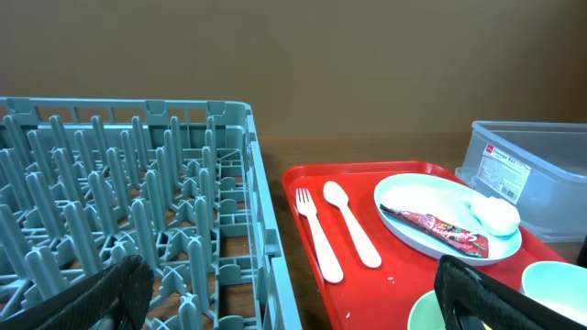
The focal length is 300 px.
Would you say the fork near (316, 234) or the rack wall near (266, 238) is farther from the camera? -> The fork.
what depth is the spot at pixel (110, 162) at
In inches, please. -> 12.8 in.
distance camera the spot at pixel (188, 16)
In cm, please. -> 48.9 cm.
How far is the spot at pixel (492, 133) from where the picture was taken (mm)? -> 447 mm.
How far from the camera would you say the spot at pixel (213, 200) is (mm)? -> 347 mm.
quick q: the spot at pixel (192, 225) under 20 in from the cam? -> Yes.
